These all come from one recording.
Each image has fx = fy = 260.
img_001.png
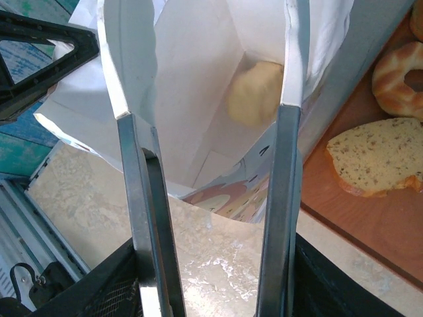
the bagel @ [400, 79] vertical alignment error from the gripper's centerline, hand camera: up: 1.1 cm
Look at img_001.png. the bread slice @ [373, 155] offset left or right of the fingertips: right: 18.8 cm
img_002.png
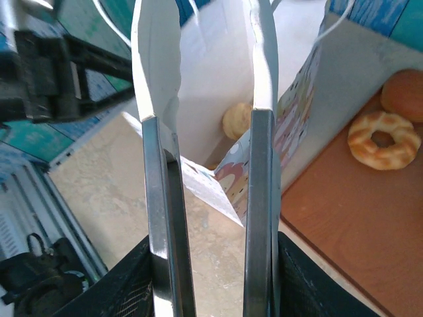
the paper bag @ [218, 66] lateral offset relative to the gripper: right: 0.3 cm
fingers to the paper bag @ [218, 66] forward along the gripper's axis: 28.4 cm
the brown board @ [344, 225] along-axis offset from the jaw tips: 24.1 cm
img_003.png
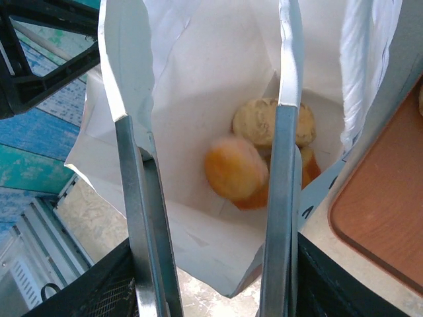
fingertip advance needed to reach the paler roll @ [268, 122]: 20.1 cm
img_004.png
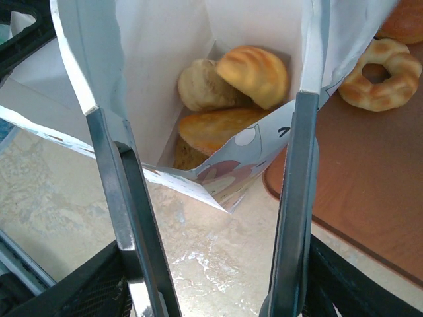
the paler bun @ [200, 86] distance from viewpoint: 29.2 cm
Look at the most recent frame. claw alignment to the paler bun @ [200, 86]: left: 1.7 cm; up: 0.9 cm
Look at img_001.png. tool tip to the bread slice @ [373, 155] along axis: 20.4 cm
